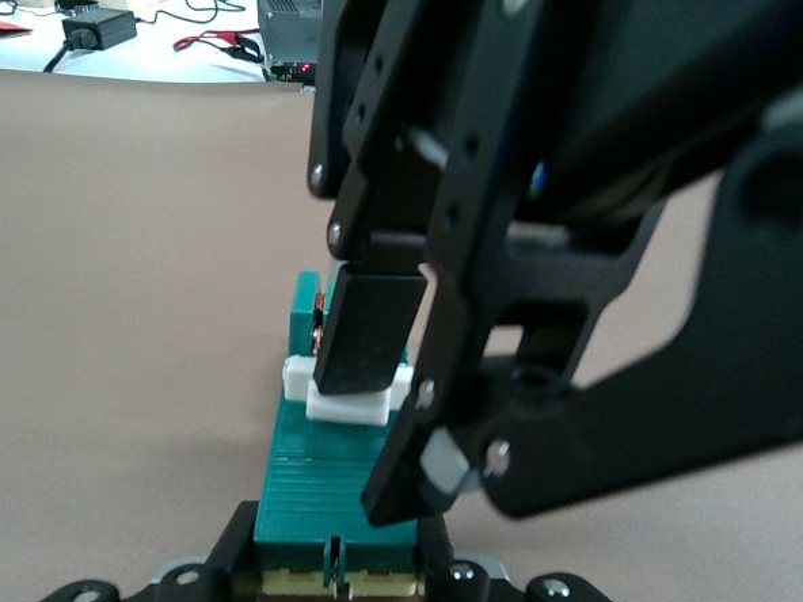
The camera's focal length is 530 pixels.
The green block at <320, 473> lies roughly 3 cm from the fingertips.
